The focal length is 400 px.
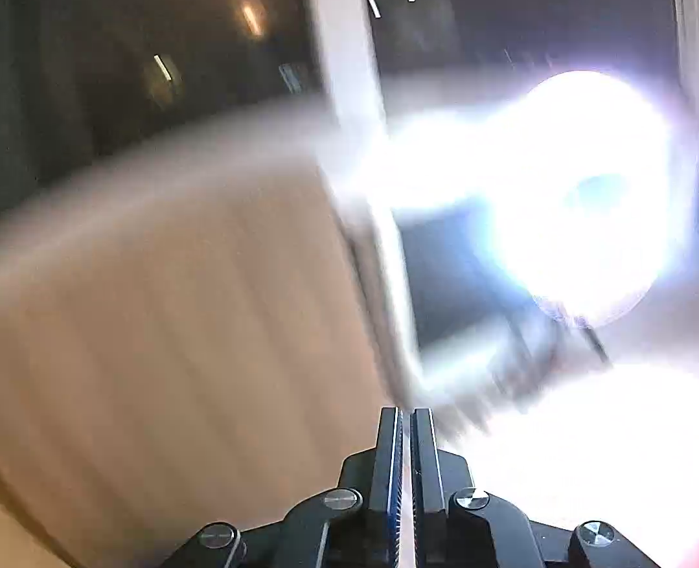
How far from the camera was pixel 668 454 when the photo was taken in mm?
397

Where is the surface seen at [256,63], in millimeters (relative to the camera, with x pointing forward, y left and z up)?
(429, 123, 271)

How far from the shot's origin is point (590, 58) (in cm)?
57.8

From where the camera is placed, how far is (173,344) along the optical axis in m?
0.35

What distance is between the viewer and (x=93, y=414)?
1.086ft

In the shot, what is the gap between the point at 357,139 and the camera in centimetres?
48.4

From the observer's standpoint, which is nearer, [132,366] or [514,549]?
[514,549]

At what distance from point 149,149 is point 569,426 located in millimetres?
693

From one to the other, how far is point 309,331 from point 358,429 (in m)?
0.15

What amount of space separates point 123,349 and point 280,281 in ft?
0.56

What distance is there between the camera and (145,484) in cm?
37.0

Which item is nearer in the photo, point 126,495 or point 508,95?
point 126,495

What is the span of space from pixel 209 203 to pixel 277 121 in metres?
0.17

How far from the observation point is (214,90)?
1.393 ft

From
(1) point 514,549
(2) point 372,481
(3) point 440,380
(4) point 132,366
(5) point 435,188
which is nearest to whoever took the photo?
(1) point 514,549

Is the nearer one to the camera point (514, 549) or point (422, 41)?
point (514, 549)

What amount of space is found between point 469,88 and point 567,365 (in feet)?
1.63

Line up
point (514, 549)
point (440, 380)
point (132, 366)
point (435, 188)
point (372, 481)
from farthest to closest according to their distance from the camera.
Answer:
point (440, 380) → point (435, 188) → point (132, 366) → point (372, 481) → point (514, 549)

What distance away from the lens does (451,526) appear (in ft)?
0.23

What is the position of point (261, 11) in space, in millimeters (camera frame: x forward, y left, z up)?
(403, 122, 337)

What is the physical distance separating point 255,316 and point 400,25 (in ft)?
1.45

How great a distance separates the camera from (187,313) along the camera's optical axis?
35.1 centimetres

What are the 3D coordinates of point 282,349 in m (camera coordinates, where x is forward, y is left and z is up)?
(0.399, 0.069, -0.065)
